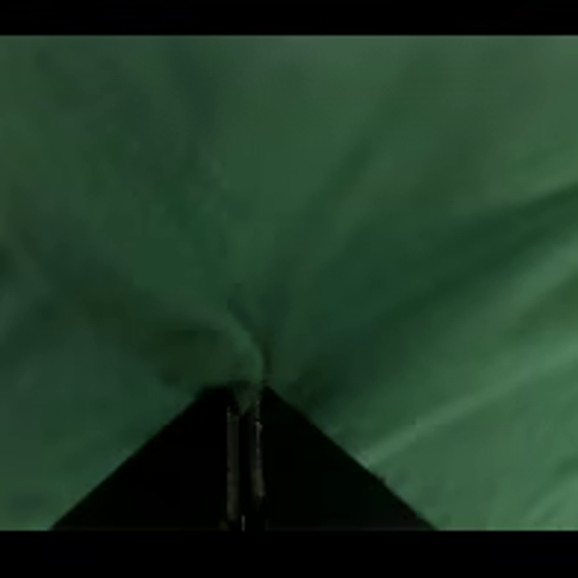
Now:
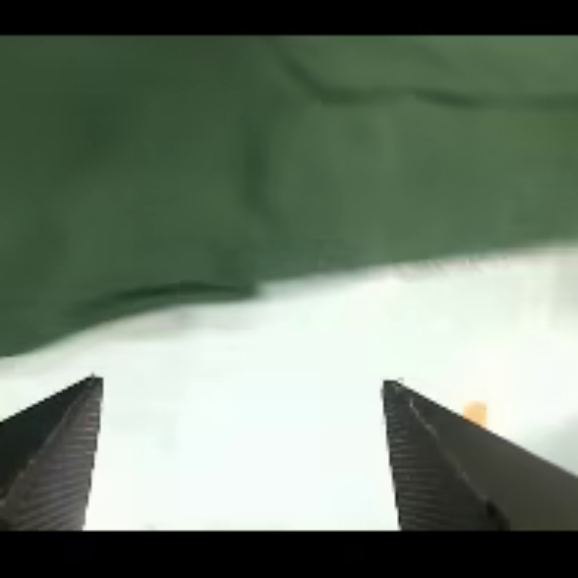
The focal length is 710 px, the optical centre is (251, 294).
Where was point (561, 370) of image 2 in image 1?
out of view
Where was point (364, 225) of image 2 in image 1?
out of view
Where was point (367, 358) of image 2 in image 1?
out of view
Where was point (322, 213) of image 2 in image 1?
out of view
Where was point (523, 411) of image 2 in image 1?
out of view
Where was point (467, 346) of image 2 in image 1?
out of view
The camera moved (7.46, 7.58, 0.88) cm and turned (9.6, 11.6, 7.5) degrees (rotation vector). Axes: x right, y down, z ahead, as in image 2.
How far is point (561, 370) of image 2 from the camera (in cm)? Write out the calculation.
In image 1: out of view, so can't triangulate
Depth ≈ 52.5 cm
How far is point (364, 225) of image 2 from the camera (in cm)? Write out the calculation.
In image 1: out of view, so can't triangulate
Depth ≈ 36.2 cm
